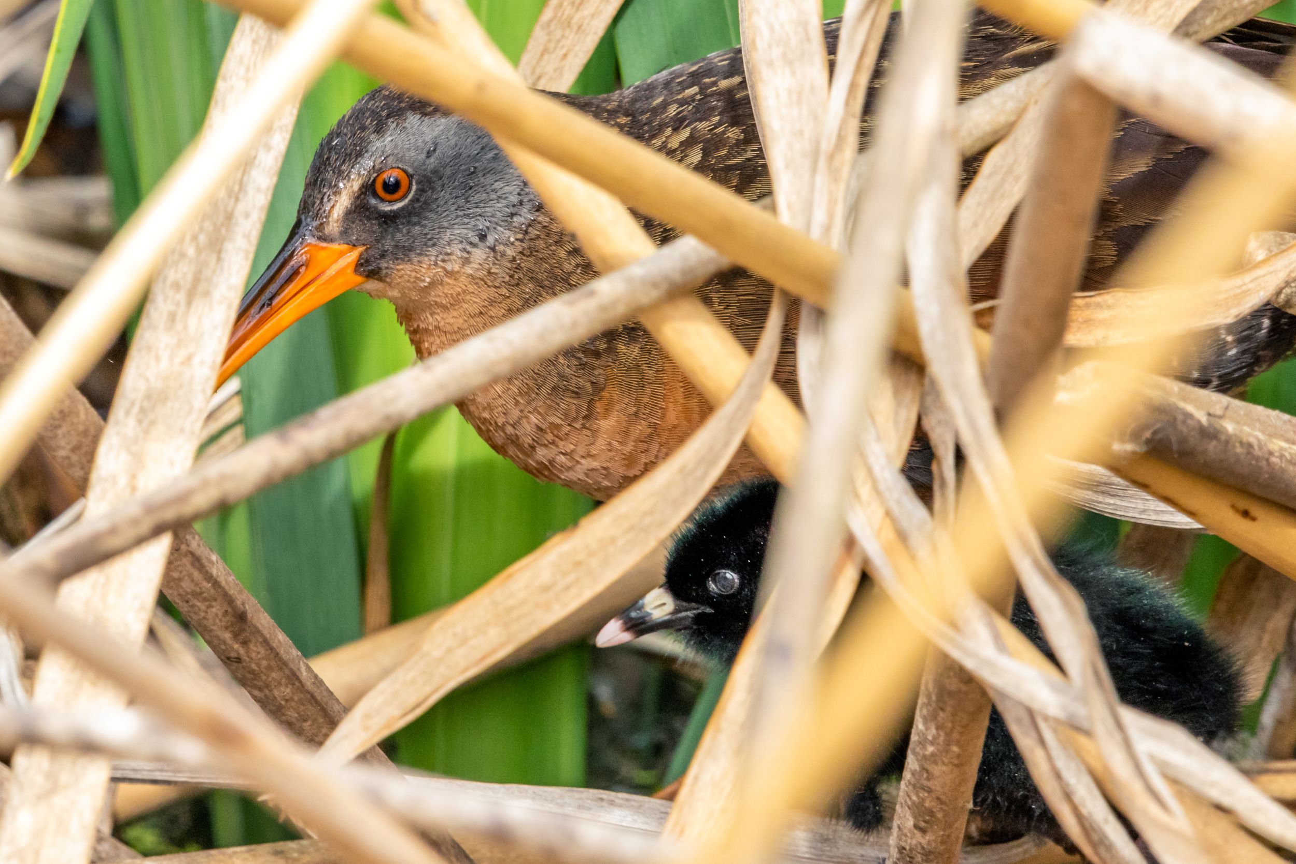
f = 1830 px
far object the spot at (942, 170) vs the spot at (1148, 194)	The spot at (1148, 194).
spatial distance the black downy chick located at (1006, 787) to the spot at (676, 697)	0.130 metres.
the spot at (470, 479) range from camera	0.347 metres.
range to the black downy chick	0.294 metres.
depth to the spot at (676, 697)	0.414 metres.
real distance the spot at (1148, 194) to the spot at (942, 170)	0.116 metres.
